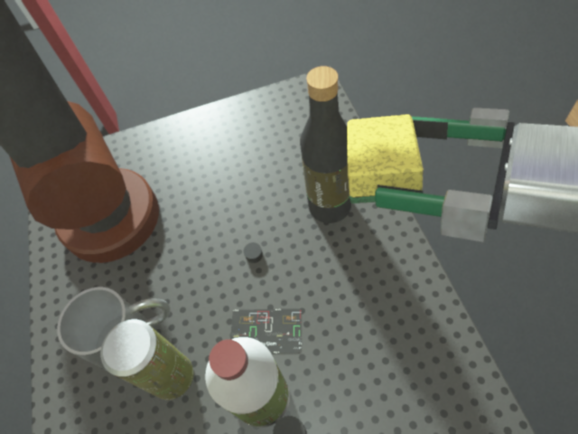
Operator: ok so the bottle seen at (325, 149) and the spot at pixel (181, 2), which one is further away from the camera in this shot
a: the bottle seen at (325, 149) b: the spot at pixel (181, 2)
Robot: b
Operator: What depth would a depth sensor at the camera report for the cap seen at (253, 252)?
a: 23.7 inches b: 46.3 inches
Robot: a
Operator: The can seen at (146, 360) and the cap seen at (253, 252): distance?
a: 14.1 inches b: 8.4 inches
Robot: b
